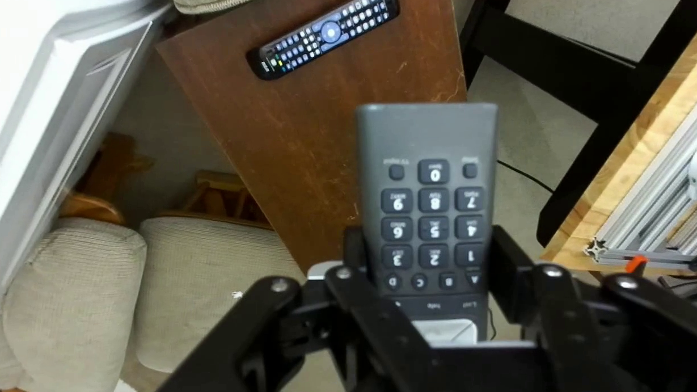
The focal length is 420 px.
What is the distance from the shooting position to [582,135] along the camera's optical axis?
64.51 inches

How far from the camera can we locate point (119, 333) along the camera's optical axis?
0.922 meters

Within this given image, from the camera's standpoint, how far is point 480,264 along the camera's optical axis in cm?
14.8

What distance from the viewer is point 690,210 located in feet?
2.385

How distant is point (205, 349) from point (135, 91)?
1.168 metres

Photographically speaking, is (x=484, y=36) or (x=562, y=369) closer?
(x=562, y=369)

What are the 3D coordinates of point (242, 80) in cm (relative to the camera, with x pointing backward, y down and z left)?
(-56.9, -15.8, 14.5)

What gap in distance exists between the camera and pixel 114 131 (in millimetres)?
1130

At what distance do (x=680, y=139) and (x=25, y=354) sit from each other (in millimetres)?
1266

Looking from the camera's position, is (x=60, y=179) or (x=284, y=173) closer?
(x=60, y=179)

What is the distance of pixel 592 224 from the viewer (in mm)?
714

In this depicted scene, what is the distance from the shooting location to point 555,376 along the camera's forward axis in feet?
0.258

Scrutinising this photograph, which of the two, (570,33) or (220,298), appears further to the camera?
(570,33)

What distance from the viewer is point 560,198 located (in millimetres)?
771

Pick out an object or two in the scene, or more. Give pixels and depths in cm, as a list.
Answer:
- remote [427,133]: 13.8 cm

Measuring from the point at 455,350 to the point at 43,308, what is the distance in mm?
967

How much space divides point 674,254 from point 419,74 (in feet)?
2.044

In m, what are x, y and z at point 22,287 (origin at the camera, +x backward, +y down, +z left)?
(-0.793, 0.174, 0.620)
